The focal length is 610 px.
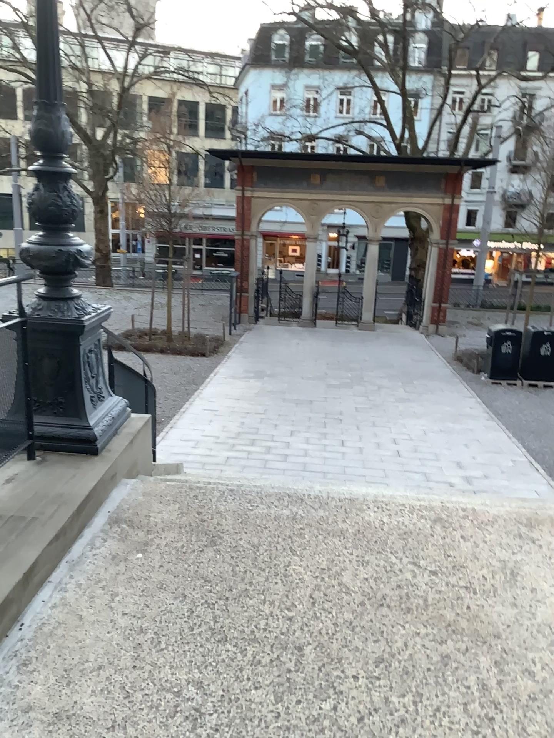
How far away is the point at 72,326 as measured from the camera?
3.38 meters

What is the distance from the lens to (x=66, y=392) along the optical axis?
3.46 meters

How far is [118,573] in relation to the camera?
8.63 feet

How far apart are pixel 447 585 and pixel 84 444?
204 cm

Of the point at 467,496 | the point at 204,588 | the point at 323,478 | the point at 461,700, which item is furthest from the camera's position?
the point at 323,478

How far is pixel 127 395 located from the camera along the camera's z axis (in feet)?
15.2

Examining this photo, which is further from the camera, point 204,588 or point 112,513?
point 112,513

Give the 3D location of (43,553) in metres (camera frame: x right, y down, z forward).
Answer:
(-0.96, 0.80, 2.53)

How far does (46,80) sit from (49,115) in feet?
0.56

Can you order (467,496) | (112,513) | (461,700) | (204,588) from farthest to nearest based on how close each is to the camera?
(467,496) → (112,513) → (204,588) → (461,700)

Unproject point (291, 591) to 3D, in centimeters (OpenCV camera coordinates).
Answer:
(7, 97, 257)

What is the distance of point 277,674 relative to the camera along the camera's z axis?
2.11 m

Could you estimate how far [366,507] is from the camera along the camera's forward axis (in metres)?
3.33

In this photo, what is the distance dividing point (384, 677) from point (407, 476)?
2135 millimetres

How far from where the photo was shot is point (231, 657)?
7.15 ft

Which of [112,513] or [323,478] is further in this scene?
[323,478]

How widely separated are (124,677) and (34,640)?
40 centimetres

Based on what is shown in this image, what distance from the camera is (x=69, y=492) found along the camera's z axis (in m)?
2.97

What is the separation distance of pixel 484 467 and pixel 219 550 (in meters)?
2.38

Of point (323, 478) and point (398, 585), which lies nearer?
point (398, 585)

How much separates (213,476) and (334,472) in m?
0.85

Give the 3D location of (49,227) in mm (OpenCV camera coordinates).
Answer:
(-1241, -729, 3344)

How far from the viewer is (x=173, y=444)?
489 centimetres
